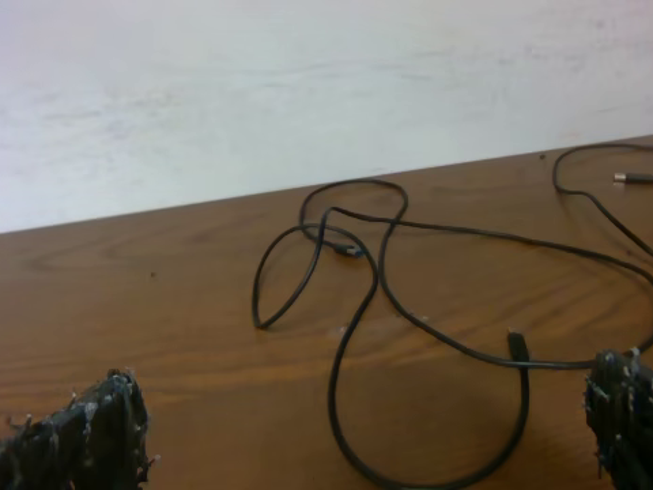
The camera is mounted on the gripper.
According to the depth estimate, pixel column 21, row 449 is 2.7 inches from the camera.
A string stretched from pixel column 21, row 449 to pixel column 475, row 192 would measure 21.0 inches.
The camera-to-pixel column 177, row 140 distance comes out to 23.1 inches.
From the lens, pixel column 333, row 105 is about 22.5 inches away.
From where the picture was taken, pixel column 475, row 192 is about 21.2 inches away.
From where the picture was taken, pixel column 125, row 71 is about 21.3 inches away.
